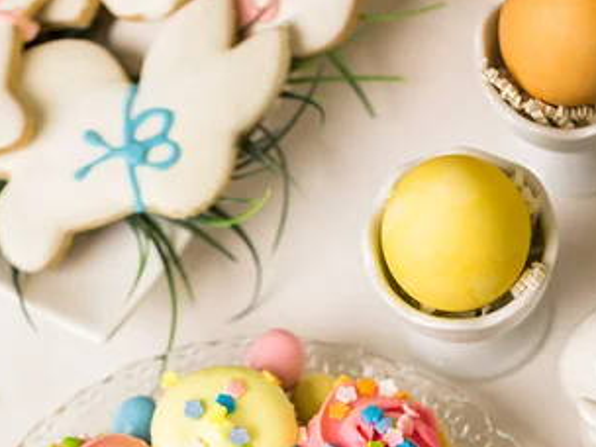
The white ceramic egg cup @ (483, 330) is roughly five centimetres across.
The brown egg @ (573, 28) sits seventy-one centimetres from the camera.
